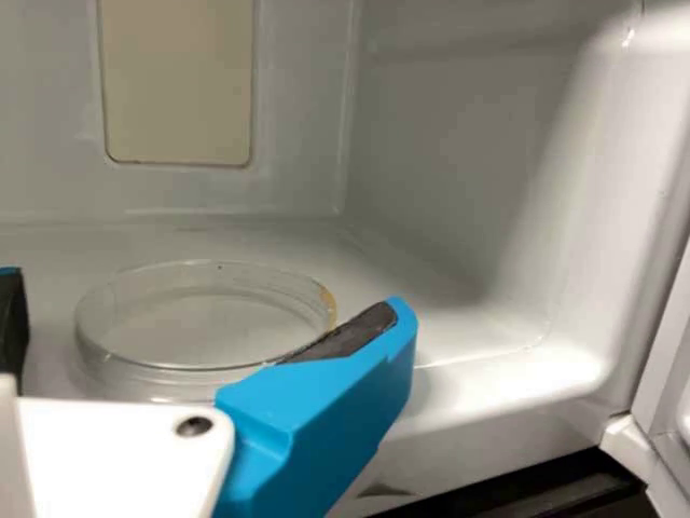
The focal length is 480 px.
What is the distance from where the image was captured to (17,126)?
0.33m

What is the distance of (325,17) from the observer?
0.37 meters

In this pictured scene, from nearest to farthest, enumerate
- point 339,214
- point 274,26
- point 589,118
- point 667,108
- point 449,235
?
1. point 667,108
2. point 589,118
3. point 449,235
4. point 274,26
5. point 339,214

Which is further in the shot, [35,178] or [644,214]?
[35,178]

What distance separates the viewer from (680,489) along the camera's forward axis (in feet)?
0.58

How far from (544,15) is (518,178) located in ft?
0.25

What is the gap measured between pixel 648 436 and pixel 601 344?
3.9 centimetres

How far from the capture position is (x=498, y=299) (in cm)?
26.0

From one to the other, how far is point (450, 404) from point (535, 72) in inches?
6.29

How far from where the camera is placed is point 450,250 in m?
0.30

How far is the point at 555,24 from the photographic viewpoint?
0.723 ft

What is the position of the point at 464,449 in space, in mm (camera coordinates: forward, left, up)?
(182, -44, -71)

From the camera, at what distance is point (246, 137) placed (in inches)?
14.97

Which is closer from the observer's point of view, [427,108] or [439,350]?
[439,350]

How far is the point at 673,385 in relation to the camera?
0.599 ft

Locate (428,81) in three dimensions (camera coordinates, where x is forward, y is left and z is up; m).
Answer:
(0.312, -0.054, 0.113)

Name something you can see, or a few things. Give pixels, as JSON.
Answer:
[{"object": "petri dish", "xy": [205, 318]}]

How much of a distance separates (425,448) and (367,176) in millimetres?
255
